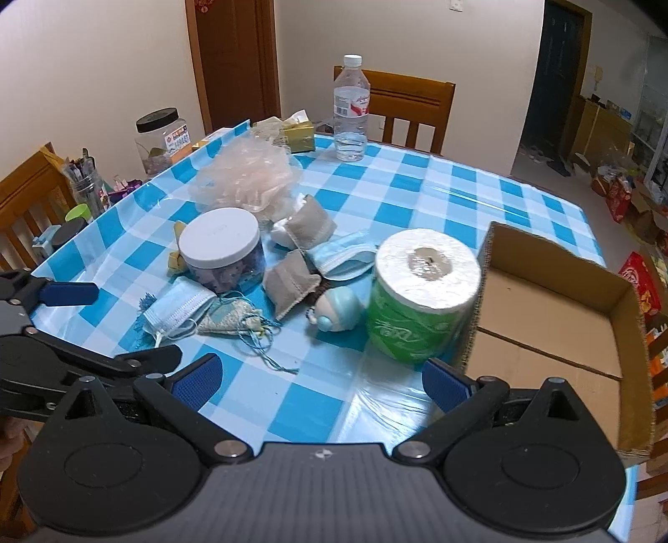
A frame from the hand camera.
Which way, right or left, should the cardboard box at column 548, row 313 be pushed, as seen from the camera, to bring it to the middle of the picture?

left

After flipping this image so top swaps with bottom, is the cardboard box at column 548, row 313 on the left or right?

right

